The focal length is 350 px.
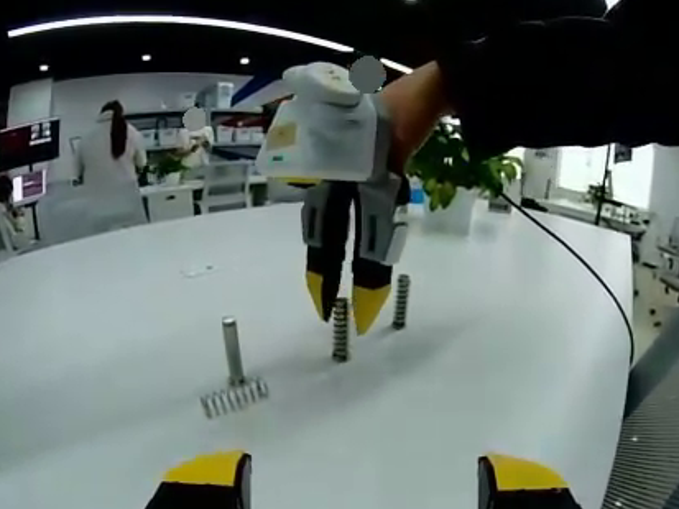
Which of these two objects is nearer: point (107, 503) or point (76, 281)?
point (107, 503)

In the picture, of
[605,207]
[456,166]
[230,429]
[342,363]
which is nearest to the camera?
[230,429]

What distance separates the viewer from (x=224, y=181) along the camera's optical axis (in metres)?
3.03

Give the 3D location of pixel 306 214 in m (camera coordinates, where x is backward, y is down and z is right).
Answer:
(-0.286, -0.033, -0.027)

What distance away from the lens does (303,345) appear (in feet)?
1.07

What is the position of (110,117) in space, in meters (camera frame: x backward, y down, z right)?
(-1.850, -0.969, -1.548)

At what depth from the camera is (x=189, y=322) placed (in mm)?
366

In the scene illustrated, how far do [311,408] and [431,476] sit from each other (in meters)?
0.10

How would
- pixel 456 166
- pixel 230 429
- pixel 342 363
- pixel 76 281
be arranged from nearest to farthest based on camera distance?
pixel 230 429, pixel 342 363, pixel 76 281, pixel 456 166

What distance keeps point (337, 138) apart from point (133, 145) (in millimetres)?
2508

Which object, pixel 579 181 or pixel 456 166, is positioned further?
pixel 579 181

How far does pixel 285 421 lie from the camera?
0.22 metres

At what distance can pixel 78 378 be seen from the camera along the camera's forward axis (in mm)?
243

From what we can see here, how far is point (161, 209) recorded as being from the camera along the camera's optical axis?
2644 mm

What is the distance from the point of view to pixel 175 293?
45.0cm

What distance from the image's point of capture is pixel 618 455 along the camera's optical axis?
173 millimetres

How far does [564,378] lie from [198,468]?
0.32 meters

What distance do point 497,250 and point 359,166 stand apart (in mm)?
644

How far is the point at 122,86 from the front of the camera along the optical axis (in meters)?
4.23

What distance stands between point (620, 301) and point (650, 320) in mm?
2826

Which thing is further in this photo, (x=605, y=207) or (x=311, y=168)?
(x=605, y=207)

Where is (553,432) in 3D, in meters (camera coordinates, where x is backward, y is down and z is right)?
(-0.197, 0.129, 0.157)

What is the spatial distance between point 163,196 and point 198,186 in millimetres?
324
